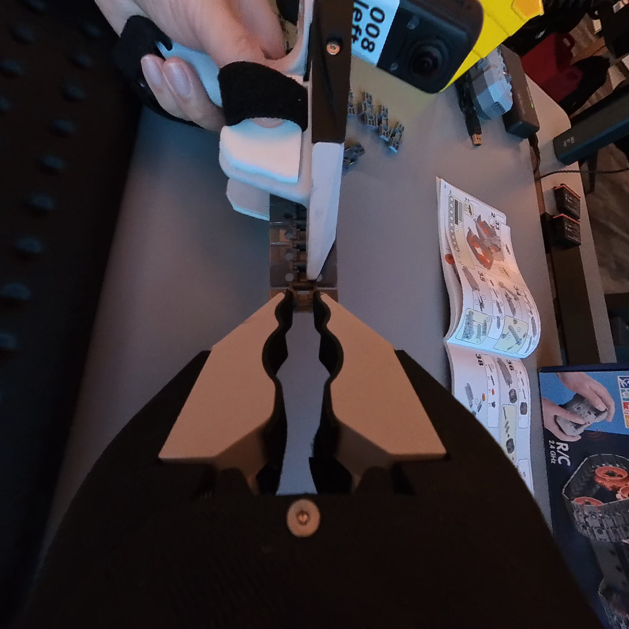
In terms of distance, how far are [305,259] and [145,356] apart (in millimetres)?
103

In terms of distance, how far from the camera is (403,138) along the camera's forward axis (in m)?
0.308

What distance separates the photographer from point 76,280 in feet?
0.435

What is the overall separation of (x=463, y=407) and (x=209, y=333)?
143 mm

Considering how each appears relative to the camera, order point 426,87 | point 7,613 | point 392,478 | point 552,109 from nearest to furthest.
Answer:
1. point 392,478
2. point 7,613
3. point 426,87
4. point 552,109

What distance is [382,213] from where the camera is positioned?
0.887 feet

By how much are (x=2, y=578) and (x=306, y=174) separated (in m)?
0.205

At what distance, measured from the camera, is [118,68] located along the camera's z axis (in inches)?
5.99

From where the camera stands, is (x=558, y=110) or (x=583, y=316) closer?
(x=583, y=316)

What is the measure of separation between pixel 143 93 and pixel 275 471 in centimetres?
23.2

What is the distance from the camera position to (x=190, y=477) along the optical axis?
59 mm

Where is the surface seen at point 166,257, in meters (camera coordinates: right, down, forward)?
(-0.089, -0.034, 0.170)

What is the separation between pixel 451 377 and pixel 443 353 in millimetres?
22

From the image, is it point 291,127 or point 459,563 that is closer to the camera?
point 459,563

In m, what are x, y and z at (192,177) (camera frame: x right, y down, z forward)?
(-0.081, -0.090, 0.188)

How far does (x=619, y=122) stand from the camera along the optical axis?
44.2 centimetres

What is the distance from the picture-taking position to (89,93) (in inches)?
5.84

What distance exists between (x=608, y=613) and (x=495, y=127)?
55.2 cm

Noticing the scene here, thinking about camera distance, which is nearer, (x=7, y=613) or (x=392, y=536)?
(x=392, y=536)

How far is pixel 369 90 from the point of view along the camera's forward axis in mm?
296

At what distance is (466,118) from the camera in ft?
1.248

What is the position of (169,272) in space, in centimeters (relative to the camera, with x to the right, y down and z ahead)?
(-8.7, -2.5, 16.9)

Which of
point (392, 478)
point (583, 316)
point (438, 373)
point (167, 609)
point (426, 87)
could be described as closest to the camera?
point (167, 609)
